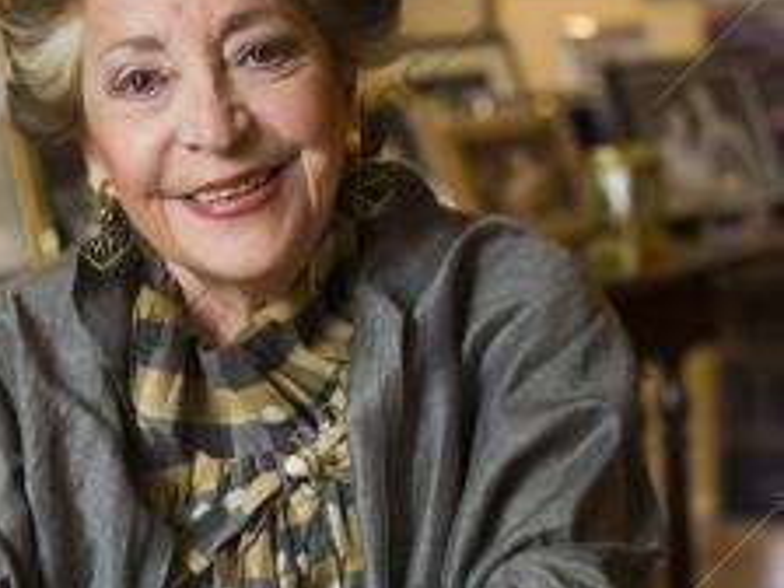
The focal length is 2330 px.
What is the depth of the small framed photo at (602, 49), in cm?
456.6
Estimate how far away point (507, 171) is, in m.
3.615
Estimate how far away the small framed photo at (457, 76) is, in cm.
419.1
